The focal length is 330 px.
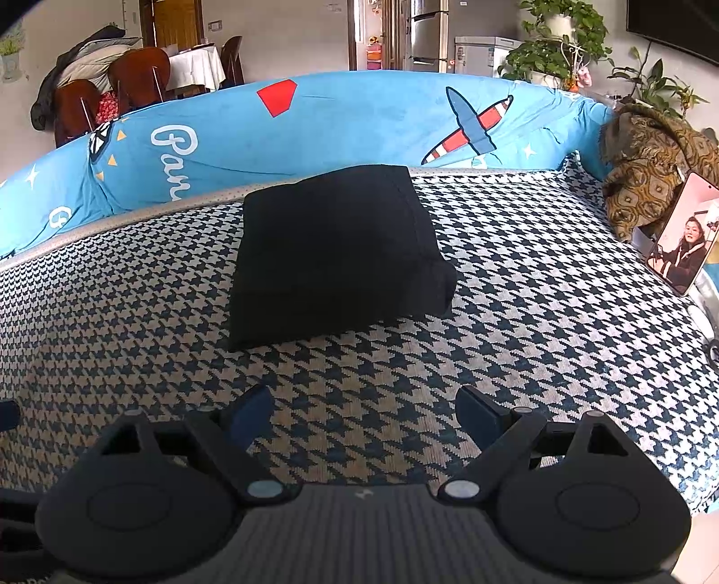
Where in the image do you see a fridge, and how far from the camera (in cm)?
[428, 35], 172.0 cm

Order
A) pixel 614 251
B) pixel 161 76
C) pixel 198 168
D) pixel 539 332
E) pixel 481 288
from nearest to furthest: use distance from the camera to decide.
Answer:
1. pixel 539 332
2. pixel 481 288
3. pixel 614 251
4. pixel 198 168
5. pixel 161 76

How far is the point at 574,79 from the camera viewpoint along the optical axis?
1.055m

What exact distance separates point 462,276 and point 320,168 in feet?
0.978

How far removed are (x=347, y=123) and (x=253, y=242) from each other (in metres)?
0.265

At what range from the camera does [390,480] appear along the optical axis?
7.43 inches

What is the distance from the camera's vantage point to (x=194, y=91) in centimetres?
149.3

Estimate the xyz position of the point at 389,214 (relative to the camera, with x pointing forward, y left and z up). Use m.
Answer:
(0.318, -0.027, 0.095)

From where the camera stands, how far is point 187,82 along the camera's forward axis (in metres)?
1.420

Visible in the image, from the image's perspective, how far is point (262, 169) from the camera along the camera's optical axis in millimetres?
471

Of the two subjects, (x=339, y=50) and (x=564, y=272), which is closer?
(x=564, y=272)

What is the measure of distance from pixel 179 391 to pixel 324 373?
0.122 m

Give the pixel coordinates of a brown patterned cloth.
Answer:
[647,179]

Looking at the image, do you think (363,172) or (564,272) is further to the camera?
(363,172)

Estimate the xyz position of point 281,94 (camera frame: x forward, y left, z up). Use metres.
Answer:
(0.425, 0.124, 0.334)

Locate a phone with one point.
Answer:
(685, 234)

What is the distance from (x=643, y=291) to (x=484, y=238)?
0.211 m

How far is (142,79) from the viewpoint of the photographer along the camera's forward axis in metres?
1.105

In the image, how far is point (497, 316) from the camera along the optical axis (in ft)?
0.922

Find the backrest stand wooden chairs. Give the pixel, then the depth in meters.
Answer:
(134, 76), 1.070 meters

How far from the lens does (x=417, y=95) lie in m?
0.446

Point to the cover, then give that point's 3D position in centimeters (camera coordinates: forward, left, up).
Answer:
(516,287), at (30.5, -15.2, 2.4)
